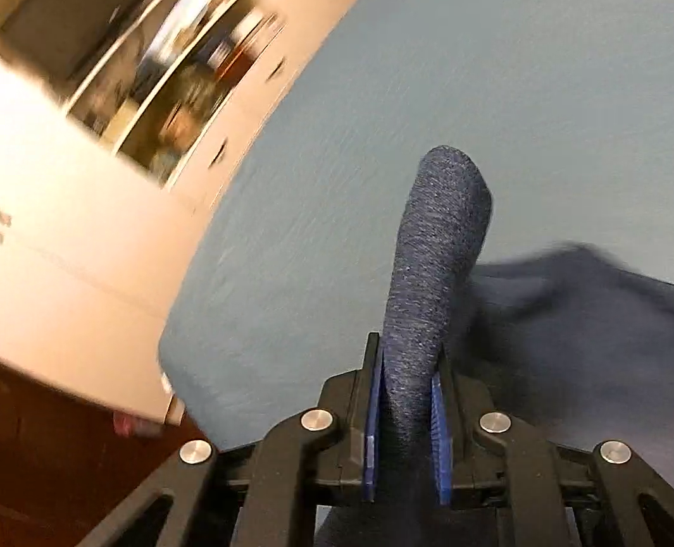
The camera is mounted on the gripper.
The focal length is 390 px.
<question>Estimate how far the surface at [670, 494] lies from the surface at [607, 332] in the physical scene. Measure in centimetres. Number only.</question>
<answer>23.9</answer>
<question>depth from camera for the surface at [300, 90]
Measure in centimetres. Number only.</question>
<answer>87.1</answer>
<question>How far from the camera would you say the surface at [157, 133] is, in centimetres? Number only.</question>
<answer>149.7</answer>
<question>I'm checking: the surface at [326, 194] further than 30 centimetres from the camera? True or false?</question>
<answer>true</answer>
